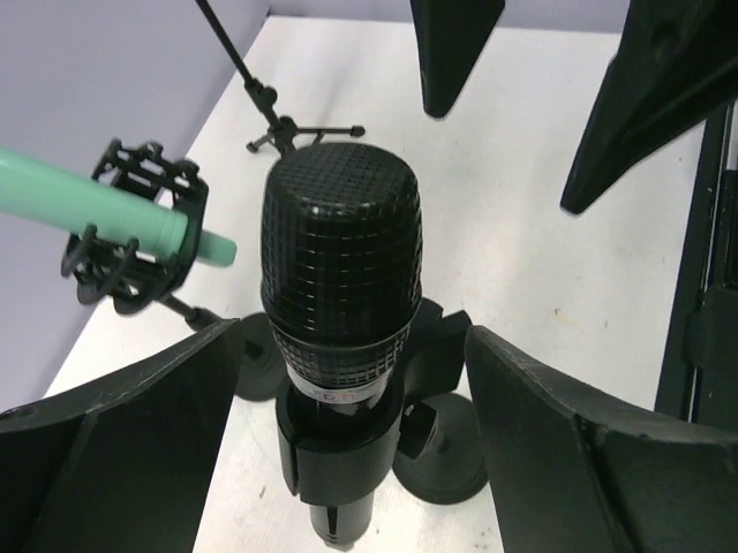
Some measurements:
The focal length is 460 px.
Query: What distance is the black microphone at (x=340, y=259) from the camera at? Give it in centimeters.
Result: It's roughly 10.9 centimeters from the lens.
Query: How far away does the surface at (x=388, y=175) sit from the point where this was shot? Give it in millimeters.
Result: Roughly 114 millimeters.
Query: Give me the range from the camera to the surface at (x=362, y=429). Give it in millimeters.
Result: Roughly 166 millimeters.
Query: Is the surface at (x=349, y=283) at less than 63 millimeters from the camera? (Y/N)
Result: N
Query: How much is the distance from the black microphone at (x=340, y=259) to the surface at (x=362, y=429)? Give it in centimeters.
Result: Just about 8.3 centimeters.
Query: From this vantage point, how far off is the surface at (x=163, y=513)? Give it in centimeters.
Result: The surface at (x=163, y=513) sits about 9.6 centimeters away.
